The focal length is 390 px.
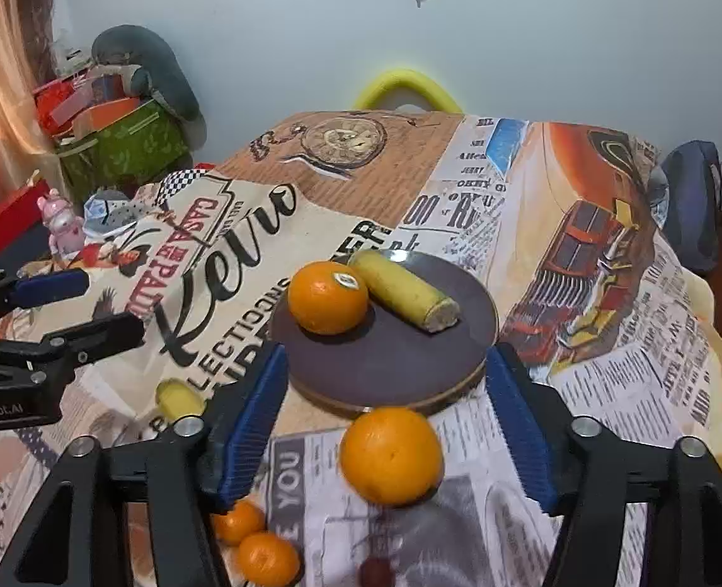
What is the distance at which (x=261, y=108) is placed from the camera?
4.539 feet

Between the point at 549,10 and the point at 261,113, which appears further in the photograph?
the point at 261,113

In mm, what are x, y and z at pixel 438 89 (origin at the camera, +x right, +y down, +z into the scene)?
(253, -678, 1156)

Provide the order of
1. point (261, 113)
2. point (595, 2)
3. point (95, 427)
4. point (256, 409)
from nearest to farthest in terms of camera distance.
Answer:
point (256, 409)
point (95, 427)
point (595, 2)
point (261, 113)

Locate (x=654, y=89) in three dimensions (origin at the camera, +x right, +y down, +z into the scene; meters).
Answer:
(0.986, -0.664, 0.898)

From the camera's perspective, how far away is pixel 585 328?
292mm

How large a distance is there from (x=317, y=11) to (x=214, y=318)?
47.06 inches

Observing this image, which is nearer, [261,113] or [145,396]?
[145,396]

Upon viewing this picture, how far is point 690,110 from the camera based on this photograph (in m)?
0.89

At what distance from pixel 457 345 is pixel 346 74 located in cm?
121.8

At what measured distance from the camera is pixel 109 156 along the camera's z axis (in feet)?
3.88

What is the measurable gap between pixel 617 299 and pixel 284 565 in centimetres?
34.3

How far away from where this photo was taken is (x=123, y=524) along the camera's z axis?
0.06 m

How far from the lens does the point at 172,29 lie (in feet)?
3.93

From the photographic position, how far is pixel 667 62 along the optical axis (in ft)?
2.67

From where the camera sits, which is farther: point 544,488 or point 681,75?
point 681,75

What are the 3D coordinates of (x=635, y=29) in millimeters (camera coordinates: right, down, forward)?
(867, -815, 789)

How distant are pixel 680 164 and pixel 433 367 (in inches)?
49.74

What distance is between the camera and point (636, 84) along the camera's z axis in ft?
3.01

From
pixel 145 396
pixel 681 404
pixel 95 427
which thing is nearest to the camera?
pixel 681 404

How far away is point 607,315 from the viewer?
0.29m

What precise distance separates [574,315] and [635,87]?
118.0 centimetres

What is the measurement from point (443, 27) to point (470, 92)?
243mm
